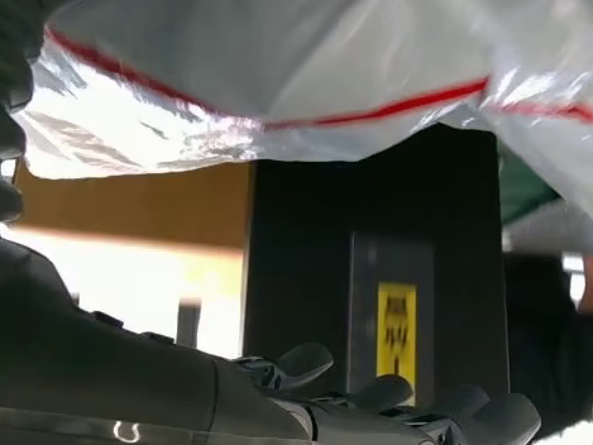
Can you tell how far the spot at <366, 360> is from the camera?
0.287 meters.
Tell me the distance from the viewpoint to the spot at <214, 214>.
0.373 meters.
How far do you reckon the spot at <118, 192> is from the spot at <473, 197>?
0.222 meters.
